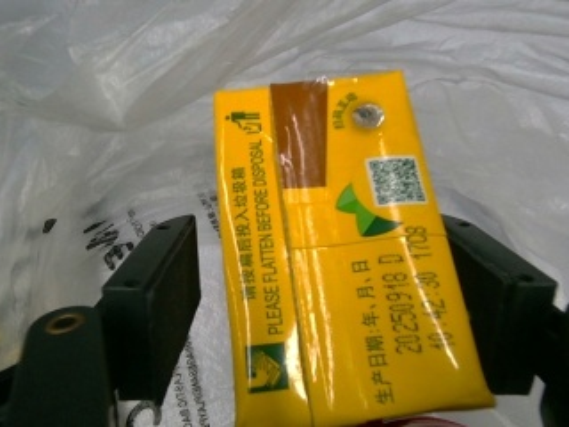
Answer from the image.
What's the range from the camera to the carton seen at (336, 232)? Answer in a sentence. It's 6.8 cm away.
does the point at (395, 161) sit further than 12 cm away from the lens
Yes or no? no
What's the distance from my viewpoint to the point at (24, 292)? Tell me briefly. Around 14.0 cm.
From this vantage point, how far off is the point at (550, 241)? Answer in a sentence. It's roughly 18.2 cm from the lens.
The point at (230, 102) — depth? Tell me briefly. Somewhere near 7.7 cm.
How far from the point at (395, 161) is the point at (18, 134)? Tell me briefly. Estimated: 13.7 cm.
